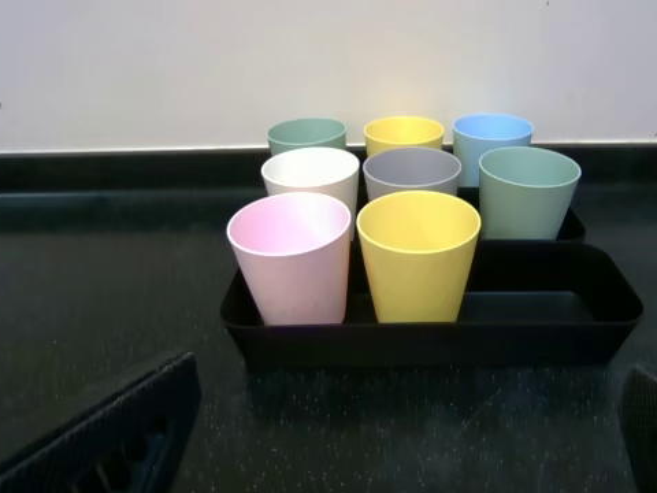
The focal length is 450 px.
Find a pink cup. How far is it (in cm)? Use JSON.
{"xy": [292, 256], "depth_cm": 25.0}
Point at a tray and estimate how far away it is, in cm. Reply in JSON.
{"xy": [549, 299], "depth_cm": 34.4}
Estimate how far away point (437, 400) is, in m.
0.270
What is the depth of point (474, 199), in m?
0.405
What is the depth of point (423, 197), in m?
0.301
